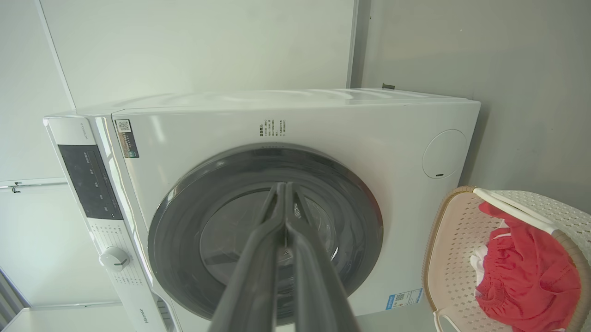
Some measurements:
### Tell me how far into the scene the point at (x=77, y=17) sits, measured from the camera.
Its depth is about 78.6 centimeters.

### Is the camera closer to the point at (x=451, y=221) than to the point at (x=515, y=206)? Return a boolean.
False

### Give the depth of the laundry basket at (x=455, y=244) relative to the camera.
Its depth is about 45.9 centimeters.

